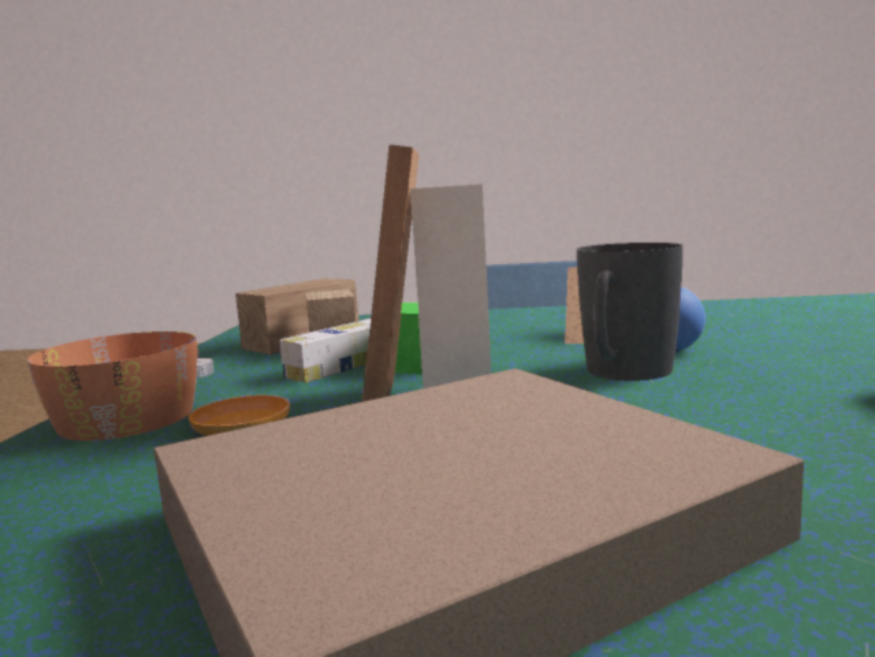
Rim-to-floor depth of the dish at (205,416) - 1.1 centimeters
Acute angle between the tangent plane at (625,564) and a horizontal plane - 90°
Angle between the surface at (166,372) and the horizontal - 83°
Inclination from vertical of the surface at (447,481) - 90°
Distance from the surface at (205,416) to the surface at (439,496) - 30.7 centimeters
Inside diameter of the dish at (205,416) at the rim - 7.3 centimeters
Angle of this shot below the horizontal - 11°
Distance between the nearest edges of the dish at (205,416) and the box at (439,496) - 8.9 centimeters
